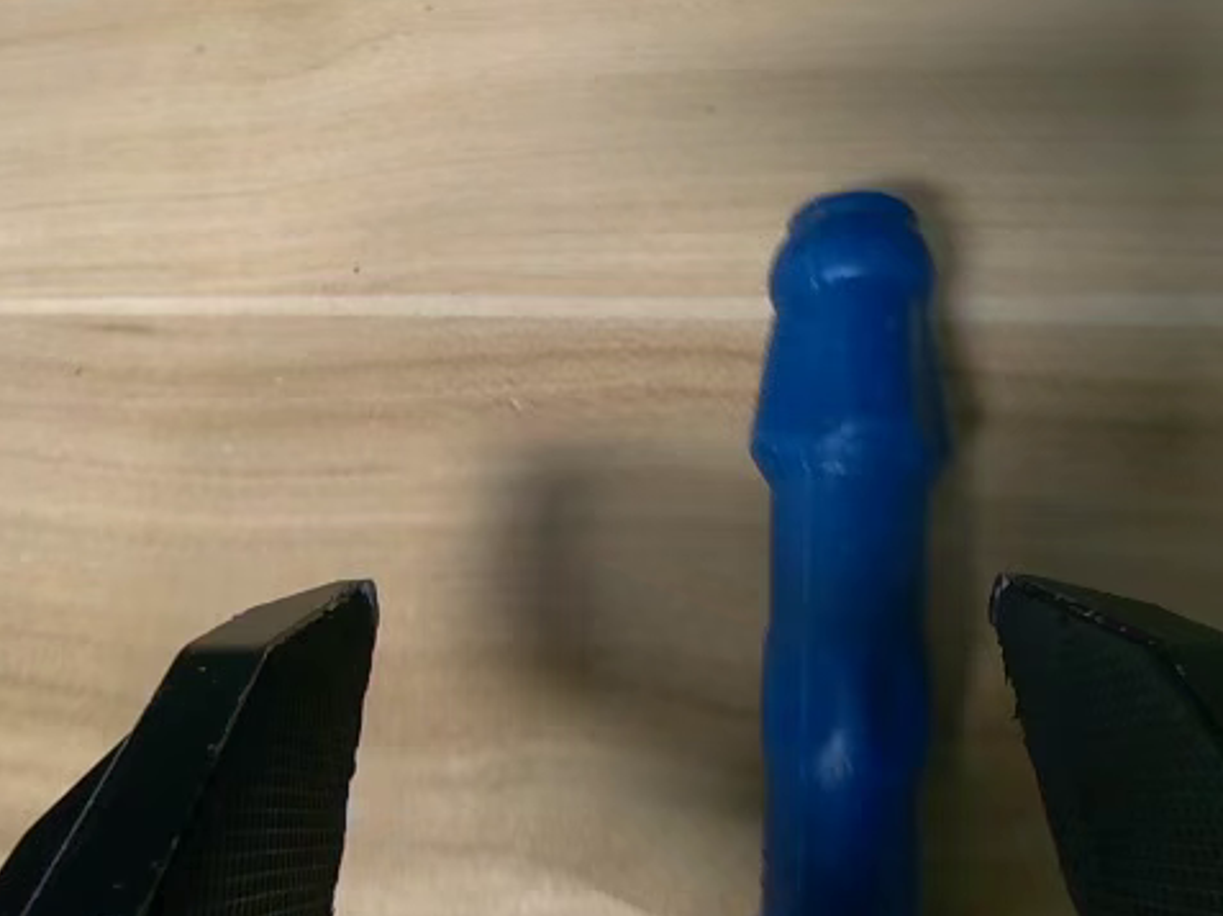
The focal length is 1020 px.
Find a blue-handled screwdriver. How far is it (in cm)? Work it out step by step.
Pixel: (849, 596)
Endpoints: (764, 660), (928, 663)
Apparent size = √((928 - 764)² + (663 - 660)²) = 164 px
Actual size ≈ 1.7 cm
Depth = focal length × actual size / apparent size = 1020 × 1.7 / 164 = 10.6 cm
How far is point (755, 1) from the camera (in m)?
0.152
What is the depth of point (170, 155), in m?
0.172
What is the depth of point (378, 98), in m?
0.164
